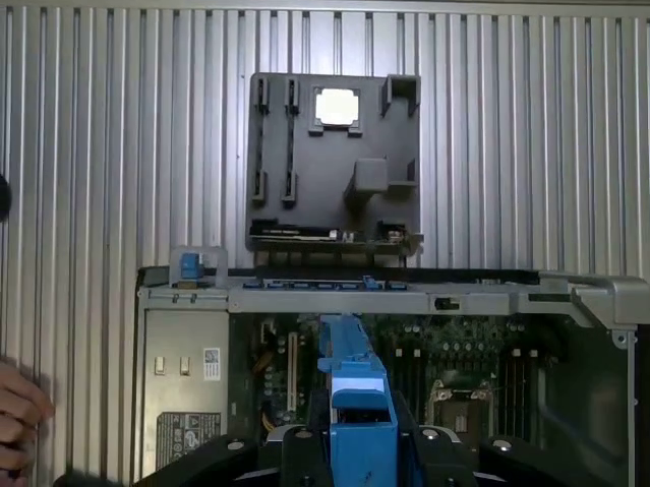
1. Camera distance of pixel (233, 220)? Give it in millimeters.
roughly 480 mm
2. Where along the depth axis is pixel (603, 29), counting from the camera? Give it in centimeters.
roughly 50.8 cm
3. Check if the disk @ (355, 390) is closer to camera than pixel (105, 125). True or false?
true
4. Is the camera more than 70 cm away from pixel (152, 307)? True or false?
false
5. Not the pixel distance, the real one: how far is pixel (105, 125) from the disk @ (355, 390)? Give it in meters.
roughly 0.499 m
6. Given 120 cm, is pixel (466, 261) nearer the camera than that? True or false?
true
